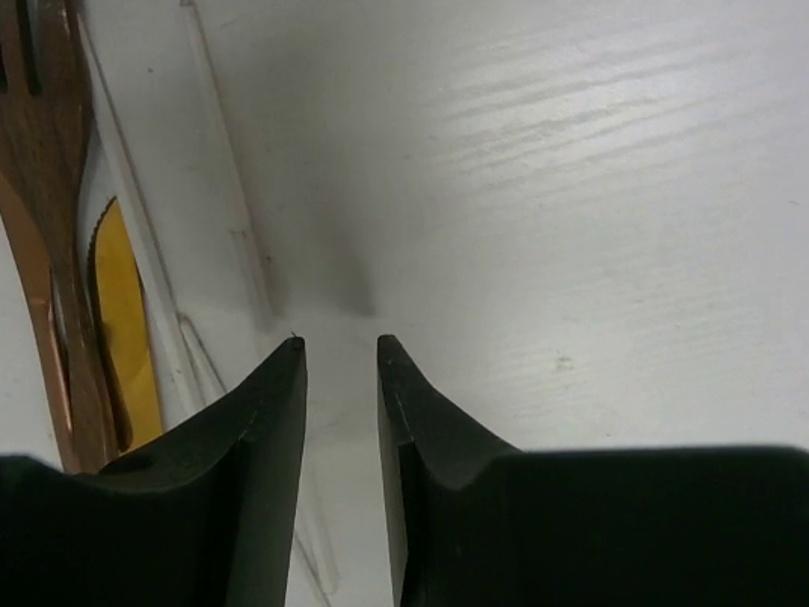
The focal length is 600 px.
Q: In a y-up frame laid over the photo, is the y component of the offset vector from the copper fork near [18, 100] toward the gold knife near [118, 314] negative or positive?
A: negative
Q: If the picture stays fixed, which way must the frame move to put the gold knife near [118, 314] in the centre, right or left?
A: left
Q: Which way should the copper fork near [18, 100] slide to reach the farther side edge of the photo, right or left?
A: right
